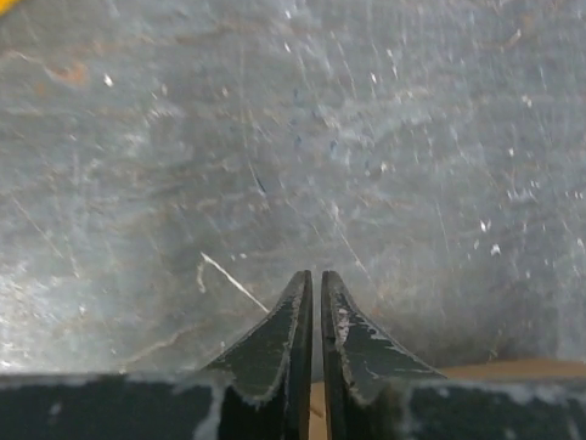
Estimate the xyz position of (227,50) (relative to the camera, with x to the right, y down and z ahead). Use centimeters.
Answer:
(-4.4, -11.5, 32.3)

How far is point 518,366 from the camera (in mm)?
402

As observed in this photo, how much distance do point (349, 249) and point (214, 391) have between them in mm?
324

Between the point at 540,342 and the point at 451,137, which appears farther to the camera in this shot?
the point at 540,342

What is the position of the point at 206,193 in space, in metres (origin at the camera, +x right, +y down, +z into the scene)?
(-0.057, -0.017, 0.316)

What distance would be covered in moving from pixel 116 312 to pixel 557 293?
1.265 feet

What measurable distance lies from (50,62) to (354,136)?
0.671 ft

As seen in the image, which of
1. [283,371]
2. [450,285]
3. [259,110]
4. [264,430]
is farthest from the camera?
[450,285]

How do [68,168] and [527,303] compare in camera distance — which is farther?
[527,303]

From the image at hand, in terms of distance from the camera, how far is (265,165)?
33.2 centimetres

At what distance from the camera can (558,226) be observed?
438 mm

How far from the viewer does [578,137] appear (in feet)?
1.477

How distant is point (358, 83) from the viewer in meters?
0.359

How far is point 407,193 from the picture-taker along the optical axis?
37.5 centimetres

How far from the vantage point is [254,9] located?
0.330 meters

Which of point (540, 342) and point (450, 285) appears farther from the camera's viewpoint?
point (540, 342)

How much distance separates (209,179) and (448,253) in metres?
0.204

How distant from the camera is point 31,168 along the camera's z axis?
0.280m

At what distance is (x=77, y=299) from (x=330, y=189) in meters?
0.181

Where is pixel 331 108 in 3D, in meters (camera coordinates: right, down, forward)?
(0.029, -0.082, 0.351)

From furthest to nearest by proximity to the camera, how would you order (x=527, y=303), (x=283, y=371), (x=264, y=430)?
1. (x=527, y=303)
2. (x=283, y=371)
3. (x=264, y=430)

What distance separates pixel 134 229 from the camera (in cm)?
29.9

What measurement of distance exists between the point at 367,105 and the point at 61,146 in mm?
213
